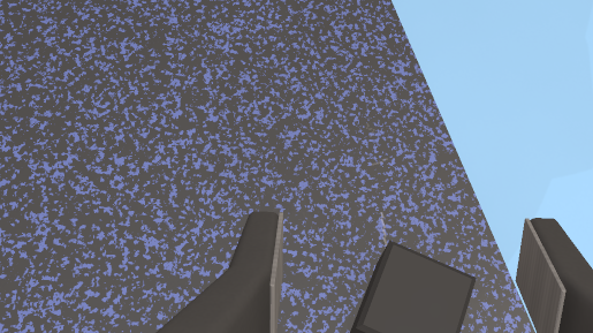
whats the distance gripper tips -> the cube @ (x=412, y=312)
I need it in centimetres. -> My estimate: 1.5 cm.
